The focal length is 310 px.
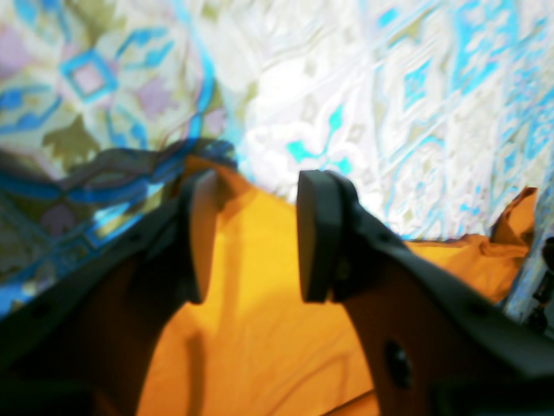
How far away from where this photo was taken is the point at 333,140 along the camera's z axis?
18.9cm

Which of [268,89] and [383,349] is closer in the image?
[383,349]

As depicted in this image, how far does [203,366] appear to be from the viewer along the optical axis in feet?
0.59

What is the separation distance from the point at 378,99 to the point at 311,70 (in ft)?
0.20

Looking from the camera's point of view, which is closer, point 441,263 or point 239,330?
point 239,330

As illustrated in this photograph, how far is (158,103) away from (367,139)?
0.446 ft

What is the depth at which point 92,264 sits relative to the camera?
0.07 m

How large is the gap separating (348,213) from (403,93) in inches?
6.24

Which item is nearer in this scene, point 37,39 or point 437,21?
point 37,39

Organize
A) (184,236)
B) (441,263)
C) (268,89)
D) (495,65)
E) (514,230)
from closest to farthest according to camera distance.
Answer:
(184,236) < (268,89) < (495,65) < (441,263) < (514,230)

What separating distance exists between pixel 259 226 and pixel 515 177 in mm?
406

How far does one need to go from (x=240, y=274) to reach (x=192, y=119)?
0.284 feet

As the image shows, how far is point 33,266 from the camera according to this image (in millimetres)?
114

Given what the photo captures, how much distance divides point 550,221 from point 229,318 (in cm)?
72.3

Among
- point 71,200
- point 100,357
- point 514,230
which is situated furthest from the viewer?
point 514,230

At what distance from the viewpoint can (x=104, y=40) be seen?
0.343 feet

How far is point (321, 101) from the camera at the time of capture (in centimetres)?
17.2

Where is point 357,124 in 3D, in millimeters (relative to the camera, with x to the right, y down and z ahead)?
(50, -52, 197)

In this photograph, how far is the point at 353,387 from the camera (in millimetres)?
317

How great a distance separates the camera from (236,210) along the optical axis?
156mm

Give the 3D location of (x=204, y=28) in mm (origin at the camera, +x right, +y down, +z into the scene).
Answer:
(-29, -71, 122)

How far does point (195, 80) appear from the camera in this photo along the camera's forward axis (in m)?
0.13

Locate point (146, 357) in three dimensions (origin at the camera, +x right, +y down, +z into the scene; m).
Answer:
(-0.036, 0.042, 0.085)
